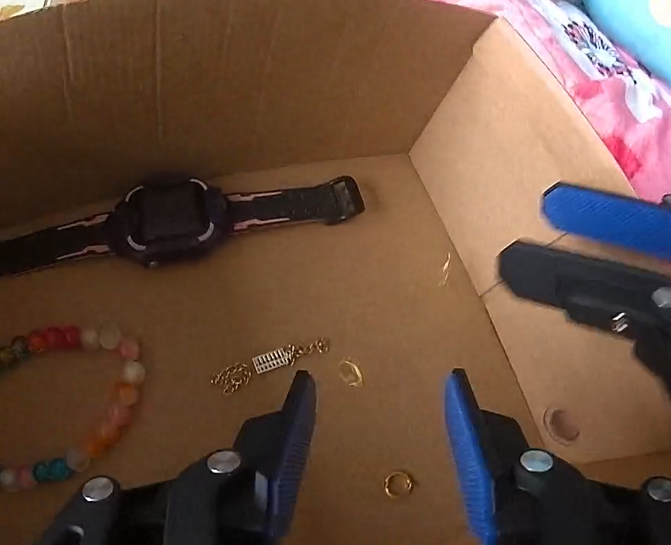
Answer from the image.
Work out how far the spot at pixel <371, 457> is from the camera's viewpoint. I need it in cm. No need to be exact. Digits only.

18

how far apart the spot at pixel <580, 188> and the spot at pixel <371, 457>
I need it in cm. No need to be exact. Digits only.

14

depth of the spot at pixel <337, 279>
I need it in cm. No need to be exact. Digits only.

21

9.6 centimetres — is the spot at pixel <114, 99> closer than that to the camera? (Y/N)

N.

